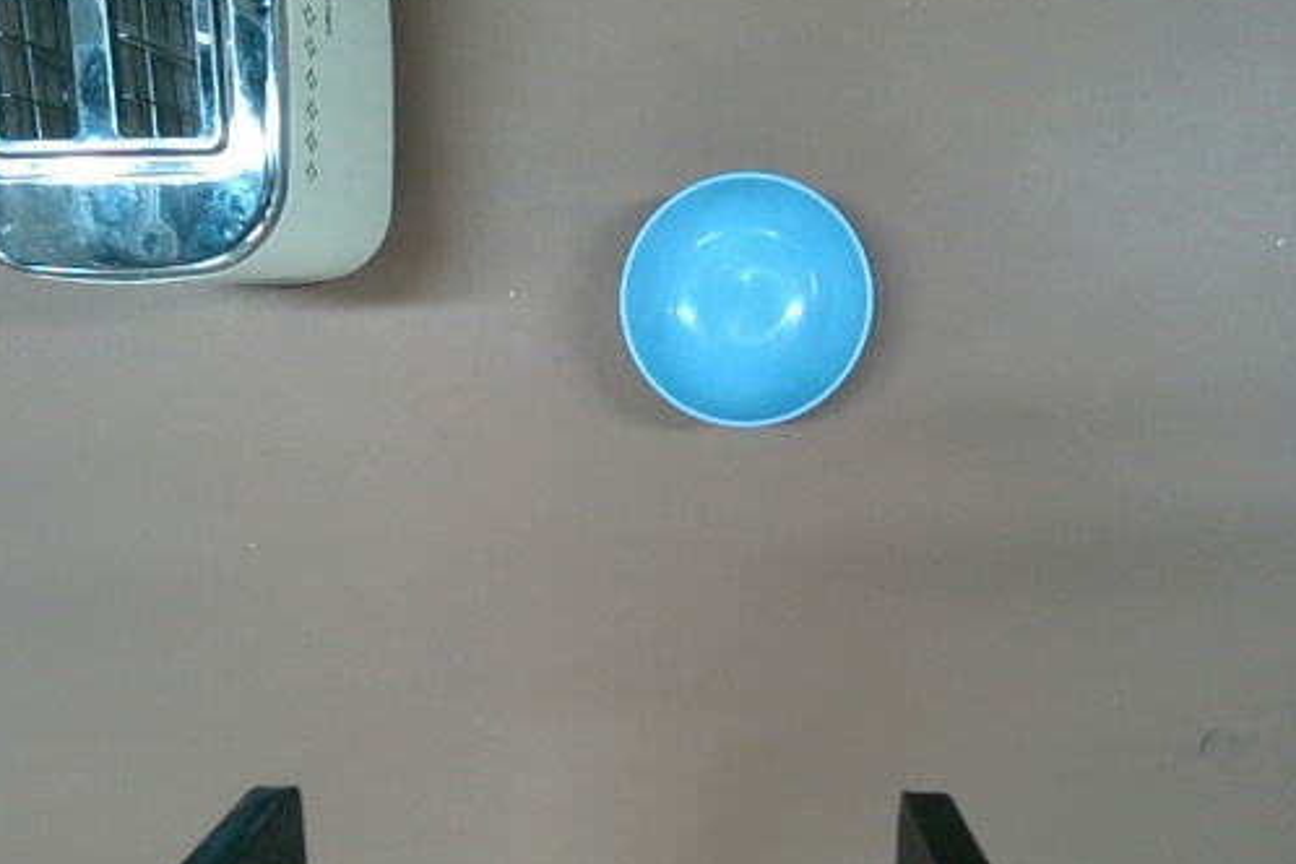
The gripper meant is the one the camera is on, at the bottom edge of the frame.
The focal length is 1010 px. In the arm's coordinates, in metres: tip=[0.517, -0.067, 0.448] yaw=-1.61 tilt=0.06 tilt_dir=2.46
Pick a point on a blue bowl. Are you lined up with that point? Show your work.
Blue bowl: at (745, 284)
Spot straight below the gripper: (674, 473)
Gap right in the picture ≈ 0.043 m
Gap up in the picture ≈ 0.111 m
Picture right, in the arm's axes = (cos(yaw), sin(yaw)) = (cos(-1.61), sin(-1.61)) = (-0.039, -0.999)
Picture up, in the arm's axes = (-sin(yaw), cos(yaw)) = (0.999, -0.039)
Move = gap right * picture right + gap up * picture up = 0.043 * (-0.039, -0.999) + 0.111 * (0.999, -0.039) = (0.109, -0.047) m
Target = tip + move = (0.517, -0.067) + (0.109, -0.047) = (0.626, -0.114) m
Length of the move = sqrt(0.109^2 + (-0.047)^2) = 0.119 m
Lined up (within 0.02 m)? 0.119 >= 0.02, so no
